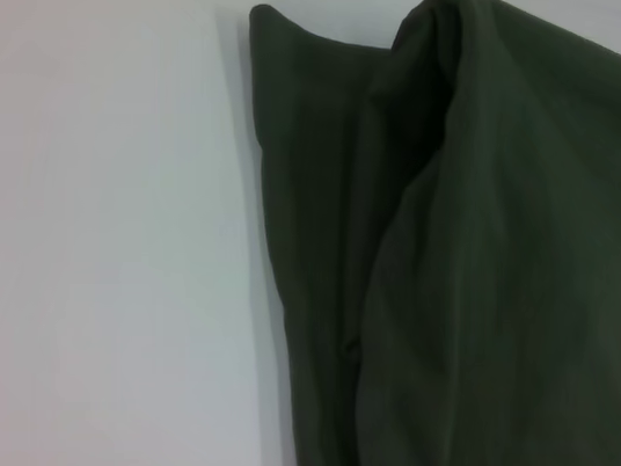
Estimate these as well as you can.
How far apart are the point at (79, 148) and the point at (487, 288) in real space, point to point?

about 15.1 centimeters

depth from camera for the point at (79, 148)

about 23.4 centimeters

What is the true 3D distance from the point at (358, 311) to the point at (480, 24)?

about 11.2 centimeters

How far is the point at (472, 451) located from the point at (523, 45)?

about 15.4 centimeters

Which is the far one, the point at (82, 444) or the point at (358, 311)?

the point at (358, 311)

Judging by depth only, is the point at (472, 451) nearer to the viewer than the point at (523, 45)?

yes

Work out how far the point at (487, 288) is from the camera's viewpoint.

about 25.8 centimeters

